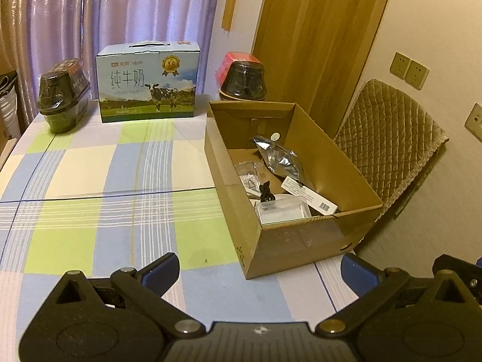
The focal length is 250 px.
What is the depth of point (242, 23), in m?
0.793
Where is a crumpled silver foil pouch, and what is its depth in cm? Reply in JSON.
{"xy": [282, 159], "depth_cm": 51.0}
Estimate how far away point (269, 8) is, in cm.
63.0
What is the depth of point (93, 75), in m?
1.144
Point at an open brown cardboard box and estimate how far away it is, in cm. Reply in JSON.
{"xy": [298, 245], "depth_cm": 33.5}
